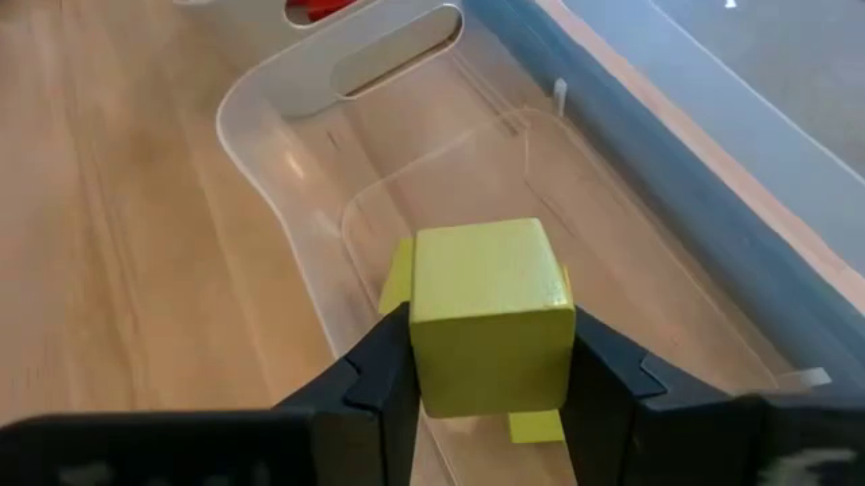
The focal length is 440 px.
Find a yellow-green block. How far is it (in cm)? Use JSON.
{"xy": [491, 328], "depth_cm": 8.2}
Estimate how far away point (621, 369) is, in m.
0.069
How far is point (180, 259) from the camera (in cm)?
22.6
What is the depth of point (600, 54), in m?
0.204
